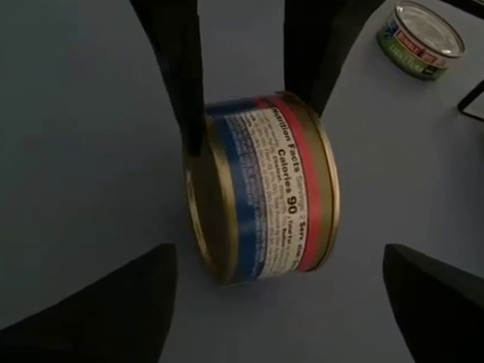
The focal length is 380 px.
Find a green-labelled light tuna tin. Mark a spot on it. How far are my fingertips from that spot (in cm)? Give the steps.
Where the fingertips would meet: at (281, 260), depth ≈ 10.9 cm
Green-labelled light tuna tin: at (421, 44), depth ≈ 35.5 cm
Ahead = object depth − fingertip depth = 35.5 − 10.9 = 24.6 cm
Right of the fingertips ≈ 15.8 cm
Down from the fingertips ≈ -16.3 cm
Total distance = √(ahead² + right² + down²) = √(24.6² + 15.8² + (-16.3)²) = 33.5 cm
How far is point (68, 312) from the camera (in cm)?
6.6
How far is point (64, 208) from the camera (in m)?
0.183
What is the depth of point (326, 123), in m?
0.292
